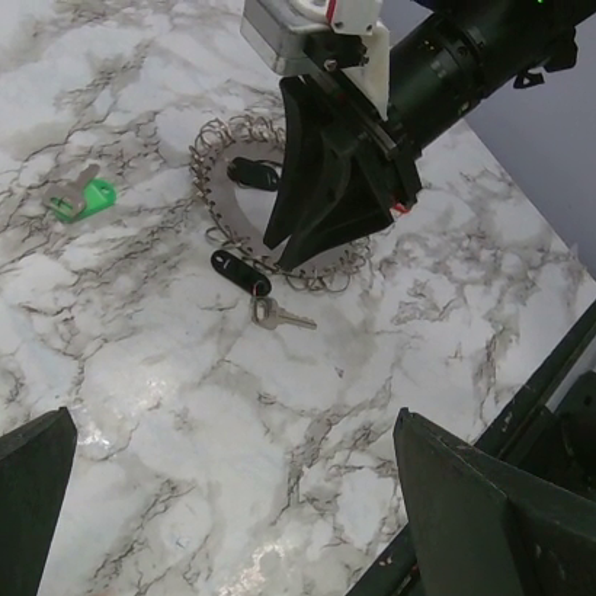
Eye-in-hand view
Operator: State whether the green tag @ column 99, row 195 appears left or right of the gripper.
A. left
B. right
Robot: A. left
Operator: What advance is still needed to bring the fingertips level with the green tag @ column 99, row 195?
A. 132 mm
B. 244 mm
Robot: B. 244 mm
